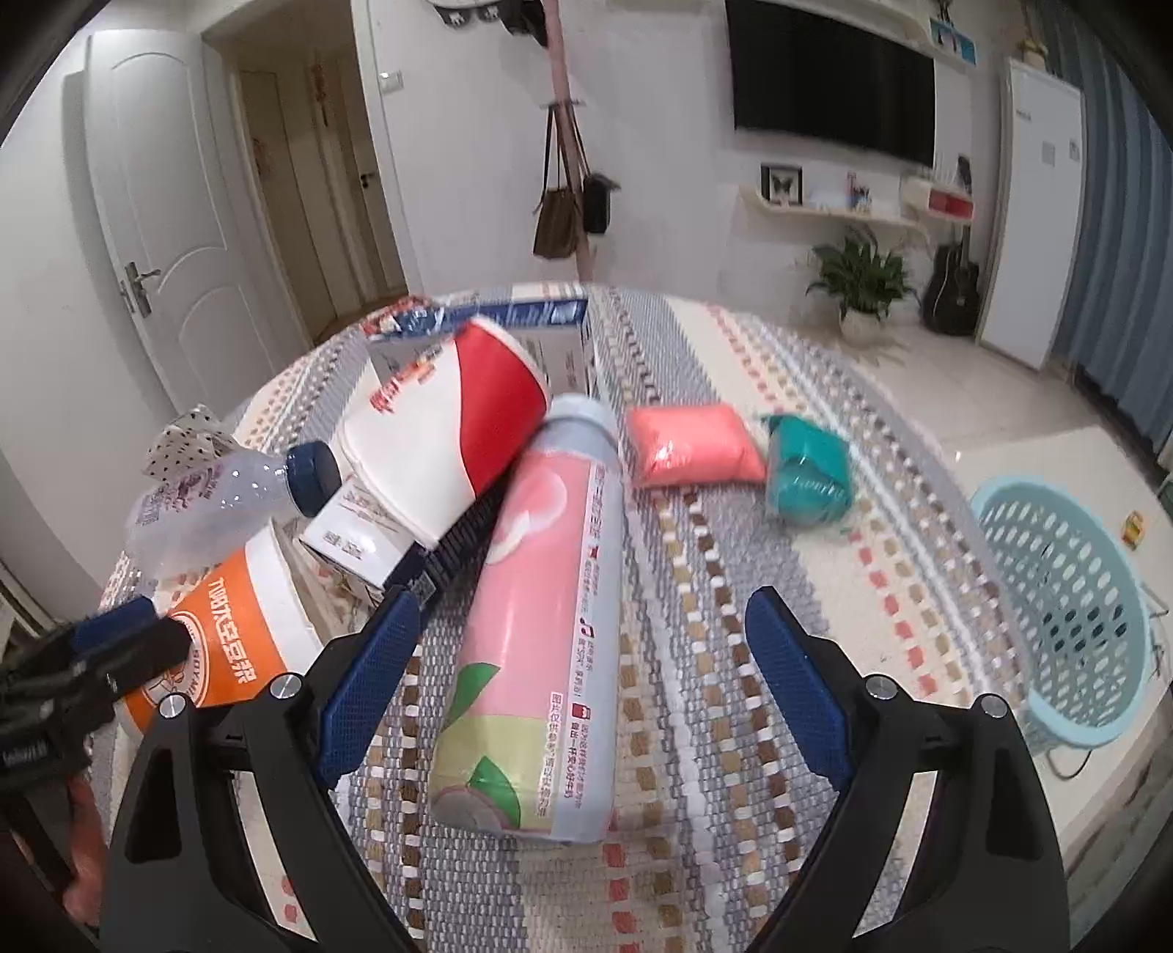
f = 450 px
Question: Suppose a leash fixed at the camera lets a toy go as far as the coral packet at (689, 443) at most. Could the toy get to the pink bottle at (542, 630)?
Answer: yes

Question: A crop window is centered on the red-and-white paper cup at (455, 433). To re-center it on the teal wrapper at (806, 469), which way should it slide, right or left?
Answer: right

Question: To check whether a tray fits between them, you run a ruler from the red-and-white paper cup at (455, 433) toward the teal wrapper at (806, 469). Which way in the picture does it point, right or left?
Answer: right

